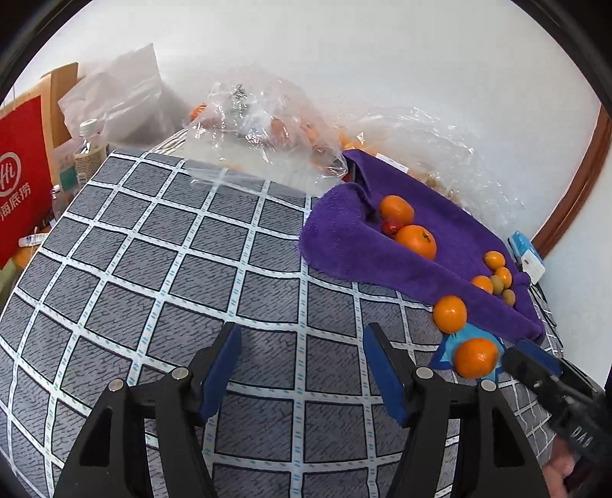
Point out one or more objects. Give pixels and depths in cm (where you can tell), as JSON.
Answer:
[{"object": "small red fruit", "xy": [391, 227], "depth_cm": 21.5}, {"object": "grey checked mat", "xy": [172, 268], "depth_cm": 13.1}, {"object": "red box", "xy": [19, 172]}]

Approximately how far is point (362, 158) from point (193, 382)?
0.31m

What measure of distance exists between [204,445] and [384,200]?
25.4 cm

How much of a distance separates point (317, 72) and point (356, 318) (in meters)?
0.42

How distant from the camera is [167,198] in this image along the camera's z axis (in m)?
0.16

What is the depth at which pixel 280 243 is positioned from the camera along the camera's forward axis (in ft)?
0.58

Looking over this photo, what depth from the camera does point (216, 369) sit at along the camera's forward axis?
7.8cm

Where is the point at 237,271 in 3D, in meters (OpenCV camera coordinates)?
(-0.042, 0.004, 0.148)

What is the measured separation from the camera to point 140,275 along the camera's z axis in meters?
0.12

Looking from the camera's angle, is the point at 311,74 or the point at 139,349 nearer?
the point at 139,349

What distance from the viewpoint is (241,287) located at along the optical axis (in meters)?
0.14

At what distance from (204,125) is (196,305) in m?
0.19

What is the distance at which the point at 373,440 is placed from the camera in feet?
0.33

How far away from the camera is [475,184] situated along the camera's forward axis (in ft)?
1.17

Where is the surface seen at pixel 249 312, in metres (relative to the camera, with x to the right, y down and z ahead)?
(-0.031, 0.027, 0.132)

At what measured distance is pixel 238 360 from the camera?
0.11 m

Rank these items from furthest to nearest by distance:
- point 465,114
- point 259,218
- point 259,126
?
point 465,114 > point 259,126 > point 259,218

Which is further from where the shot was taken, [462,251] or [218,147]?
[462,251]
